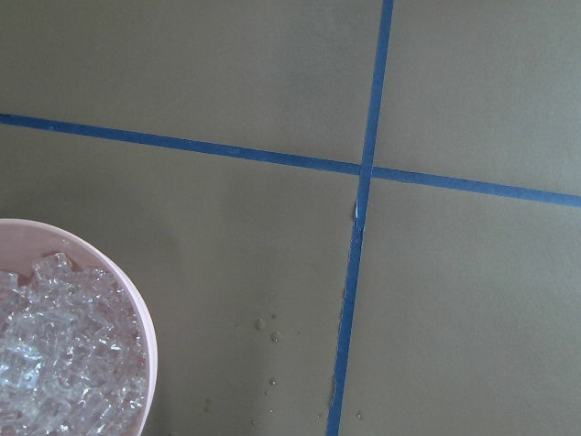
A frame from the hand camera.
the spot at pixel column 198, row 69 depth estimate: 39cm
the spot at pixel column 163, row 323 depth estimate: 36cm
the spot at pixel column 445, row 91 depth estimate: 39cm
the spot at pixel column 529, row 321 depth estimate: 36cm
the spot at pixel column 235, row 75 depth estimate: 39cm
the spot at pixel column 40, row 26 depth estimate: 40cm
